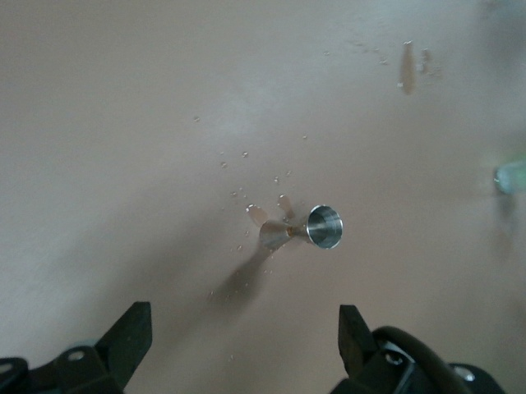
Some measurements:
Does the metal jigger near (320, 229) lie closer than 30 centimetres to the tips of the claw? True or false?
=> true
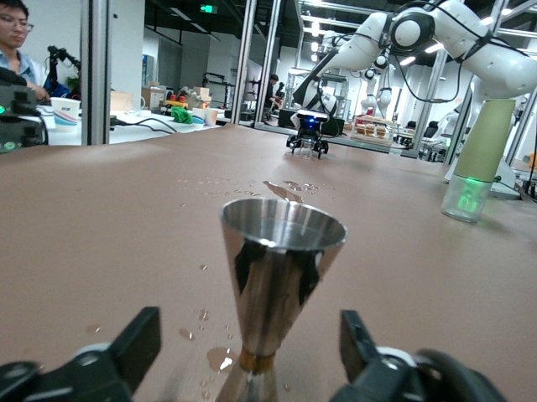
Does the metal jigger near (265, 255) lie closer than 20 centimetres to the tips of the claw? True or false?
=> true
